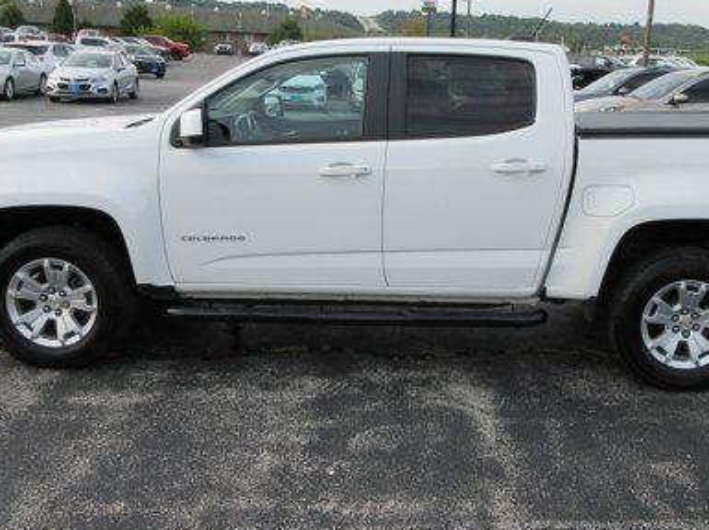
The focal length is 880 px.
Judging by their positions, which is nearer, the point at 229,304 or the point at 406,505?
the point at 406,505

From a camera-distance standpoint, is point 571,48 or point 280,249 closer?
point 280,249

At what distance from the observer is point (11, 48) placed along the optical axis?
2683cm

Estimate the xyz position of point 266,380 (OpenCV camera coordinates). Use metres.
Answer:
(-0.49, 0.64, 5.03)

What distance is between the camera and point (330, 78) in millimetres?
4802

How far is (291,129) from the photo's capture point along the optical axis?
188 inches

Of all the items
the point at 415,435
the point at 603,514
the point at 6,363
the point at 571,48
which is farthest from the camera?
the point at 571,48

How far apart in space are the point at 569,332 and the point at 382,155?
206cm

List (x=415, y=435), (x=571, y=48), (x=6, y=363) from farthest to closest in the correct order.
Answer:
1. (x=571, y=48)
2. (x=6, y=363)
3. (x=415, y=435)

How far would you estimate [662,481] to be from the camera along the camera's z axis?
3.87 meters

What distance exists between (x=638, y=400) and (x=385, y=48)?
92.9 inches

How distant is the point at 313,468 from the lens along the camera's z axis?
13.2 feet

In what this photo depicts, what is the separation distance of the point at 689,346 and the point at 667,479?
1133 millimetres

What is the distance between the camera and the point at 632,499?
371 centimetres

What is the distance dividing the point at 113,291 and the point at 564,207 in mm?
2490

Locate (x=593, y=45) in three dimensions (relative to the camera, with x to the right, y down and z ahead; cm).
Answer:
(1963, -1805, 7057)

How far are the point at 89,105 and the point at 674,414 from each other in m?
22.1

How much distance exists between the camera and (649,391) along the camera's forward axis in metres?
4.87

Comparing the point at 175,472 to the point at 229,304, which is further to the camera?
the point at 229,304

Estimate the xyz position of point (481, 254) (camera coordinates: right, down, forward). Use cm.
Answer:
(69, -6, 474)

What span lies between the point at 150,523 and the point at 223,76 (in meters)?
2.44

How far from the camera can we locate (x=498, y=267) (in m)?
4.75

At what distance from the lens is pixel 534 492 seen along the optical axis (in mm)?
3784
